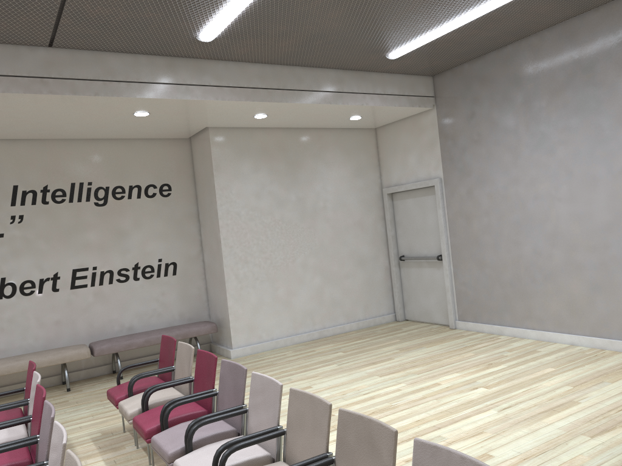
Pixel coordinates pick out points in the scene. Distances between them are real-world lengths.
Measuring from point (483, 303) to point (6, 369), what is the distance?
6.58m

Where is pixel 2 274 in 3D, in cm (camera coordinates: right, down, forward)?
(-423, 56, 738)

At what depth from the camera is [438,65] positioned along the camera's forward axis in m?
7.87

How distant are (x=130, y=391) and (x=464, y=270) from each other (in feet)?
17.4

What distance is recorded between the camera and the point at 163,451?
359cm

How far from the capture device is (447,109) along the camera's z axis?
8271 millimetres

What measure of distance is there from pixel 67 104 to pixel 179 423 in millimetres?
3889

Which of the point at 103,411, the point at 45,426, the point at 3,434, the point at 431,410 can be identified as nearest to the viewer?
the point at 45,426

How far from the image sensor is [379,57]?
23.7 ft

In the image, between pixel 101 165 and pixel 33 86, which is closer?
pixel 33 86

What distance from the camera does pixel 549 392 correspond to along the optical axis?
17.0 feet

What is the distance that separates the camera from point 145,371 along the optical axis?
25.9 ft

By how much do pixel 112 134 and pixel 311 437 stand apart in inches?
245

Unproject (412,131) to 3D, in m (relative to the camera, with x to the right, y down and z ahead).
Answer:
(1.69, -1.69, 8.98)

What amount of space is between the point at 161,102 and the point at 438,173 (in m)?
4.41

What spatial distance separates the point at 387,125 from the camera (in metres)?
9.50

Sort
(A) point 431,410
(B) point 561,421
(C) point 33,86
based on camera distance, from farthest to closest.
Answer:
1. (C) point 33,86
2. (A) point 431,410
3. (B) point 561,421

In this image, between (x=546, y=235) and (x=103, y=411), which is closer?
(x=103, y=411)

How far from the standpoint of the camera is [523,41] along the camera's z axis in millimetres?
7040

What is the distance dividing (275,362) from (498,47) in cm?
531

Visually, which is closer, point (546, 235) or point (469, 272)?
point (546, 235)

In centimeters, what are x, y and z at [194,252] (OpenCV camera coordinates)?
(-191, 30, 880)

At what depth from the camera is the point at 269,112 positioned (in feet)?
24.7
